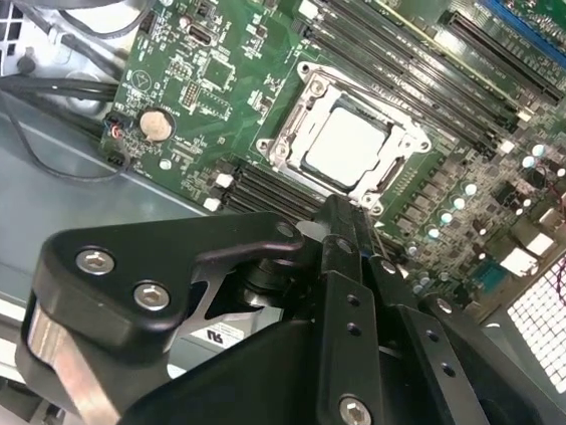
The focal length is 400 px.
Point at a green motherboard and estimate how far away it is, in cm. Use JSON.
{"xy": [196, 81], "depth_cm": 25.2}
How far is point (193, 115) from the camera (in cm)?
26.2
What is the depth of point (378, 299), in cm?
10.8
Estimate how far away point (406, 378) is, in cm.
8.6
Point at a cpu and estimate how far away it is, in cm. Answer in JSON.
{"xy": [345, 151], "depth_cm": 26.5}
